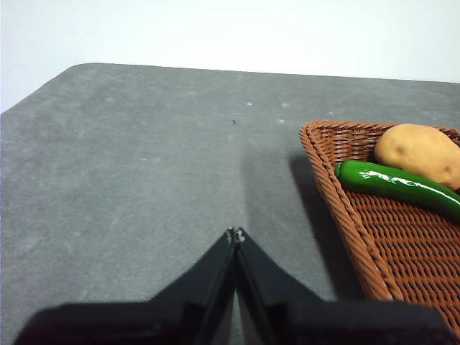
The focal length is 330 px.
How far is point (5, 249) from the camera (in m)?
0.268
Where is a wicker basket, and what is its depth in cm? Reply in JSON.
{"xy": [403, 247], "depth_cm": 28.2}
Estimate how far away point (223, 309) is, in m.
0.099
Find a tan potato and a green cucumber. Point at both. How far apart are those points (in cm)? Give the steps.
Tan potato: pixel (420, 150), depth ≈ 32.3 cm
Green cucumber: pixel (360, 176), depth ≈ 33.3 cm
Offset across the image ≈ 6.1 cm
Depth offset = 33.3 - 32.3 = 1.0 cm
Total distance = sqrt(offset across the image^2 + depth offset^2) = sqrt(6.1^2 + 1.0^2) = 6.2 cm
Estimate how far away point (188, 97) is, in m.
0.580
